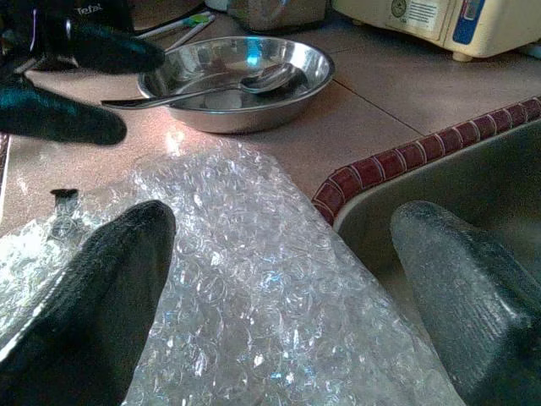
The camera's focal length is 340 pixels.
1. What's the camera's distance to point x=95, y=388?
Looks like 5.8 centimetres.
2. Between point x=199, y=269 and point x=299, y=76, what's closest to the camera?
Point x=199, y=269 sits closer.
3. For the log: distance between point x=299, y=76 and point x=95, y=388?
29.7 centimetres
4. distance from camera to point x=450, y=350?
7.1 centimetres from the camera.
